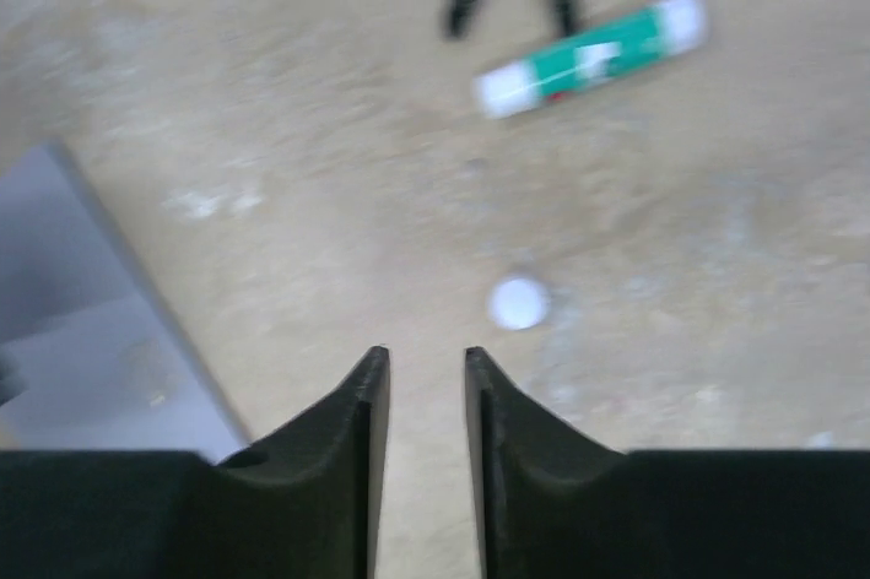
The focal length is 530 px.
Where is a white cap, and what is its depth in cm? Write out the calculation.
Location: (508, 86)
Edges: (499, 69), (515, 113)
Size in the image = √((515 - 499)² + (113 - 69)²) = 47 px
Actual size ≈ 1.6 cm
Distance = focal length · actual size / size in the image = 530 · 1.6 / 47 = 18.0 cm
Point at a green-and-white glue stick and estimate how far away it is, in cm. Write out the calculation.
Location: (659, 31)
Edges: (583, 32), (602, 82)
Size in the image = √((602 - 583)² + (82 - 32)²) = 53 px
Actual size ≈ 1.8 cm
Distance = focal length · actual size / size in the image = 530 · 1.8 / 53 = 18.0 cm
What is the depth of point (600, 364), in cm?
22.3
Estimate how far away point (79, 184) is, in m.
0.236
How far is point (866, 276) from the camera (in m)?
0.204
